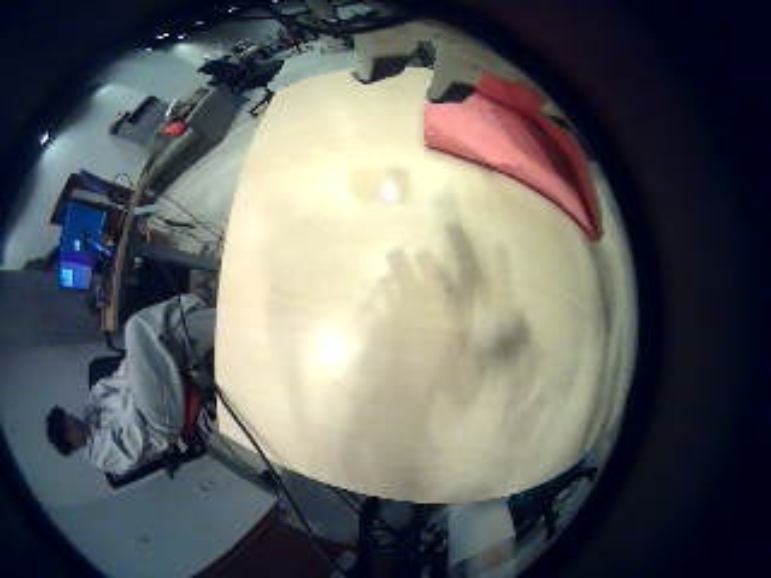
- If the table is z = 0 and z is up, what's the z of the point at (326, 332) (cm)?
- 0.0 centimeters
